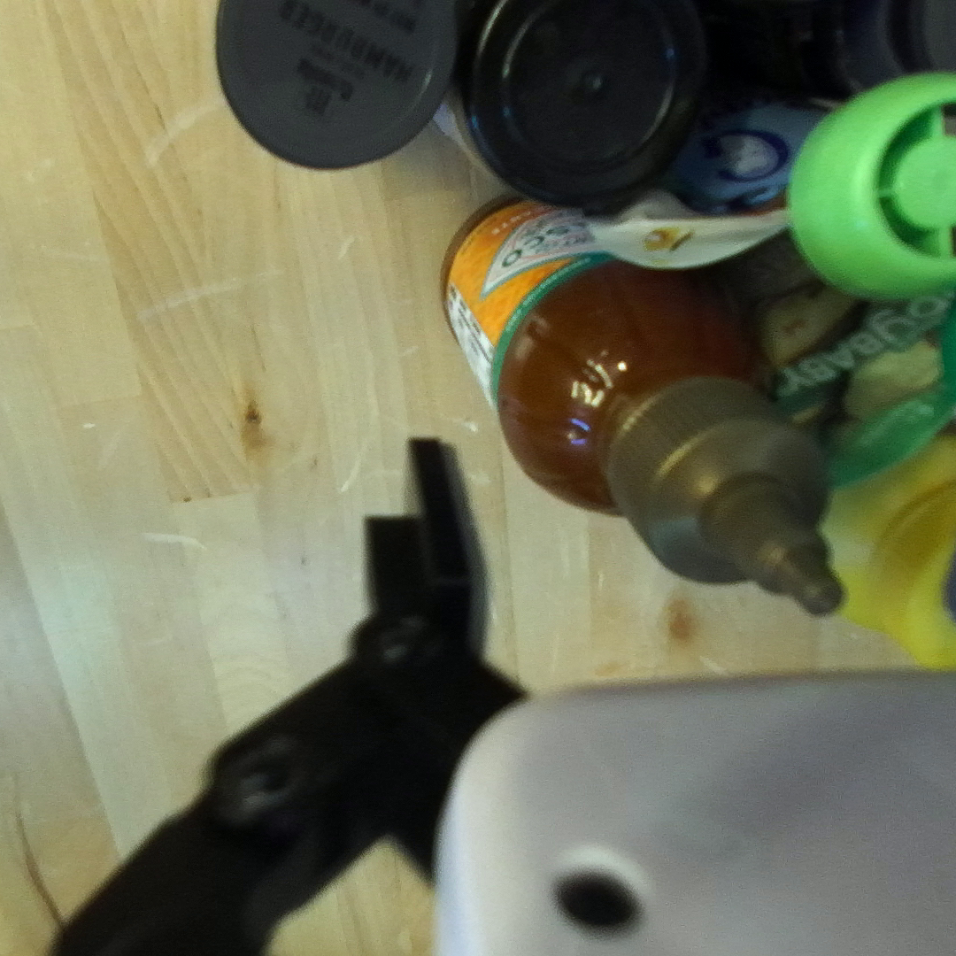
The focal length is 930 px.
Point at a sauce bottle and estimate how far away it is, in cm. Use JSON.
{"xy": [613, 359], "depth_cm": 17.5}
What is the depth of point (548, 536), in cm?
32.6
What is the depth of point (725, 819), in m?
0.07
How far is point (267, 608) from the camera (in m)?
0.34
